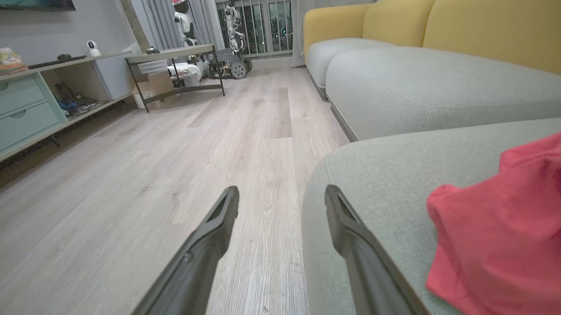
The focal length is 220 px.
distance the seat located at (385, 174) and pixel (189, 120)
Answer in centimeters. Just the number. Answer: 163.1
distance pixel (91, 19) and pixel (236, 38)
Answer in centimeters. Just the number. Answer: 148.9
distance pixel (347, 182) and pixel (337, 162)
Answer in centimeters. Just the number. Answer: 5.7
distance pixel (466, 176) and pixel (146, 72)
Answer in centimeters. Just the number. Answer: 238.4
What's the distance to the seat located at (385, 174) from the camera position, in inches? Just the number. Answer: 10.8
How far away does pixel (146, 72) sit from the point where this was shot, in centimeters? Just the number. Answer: 197.1
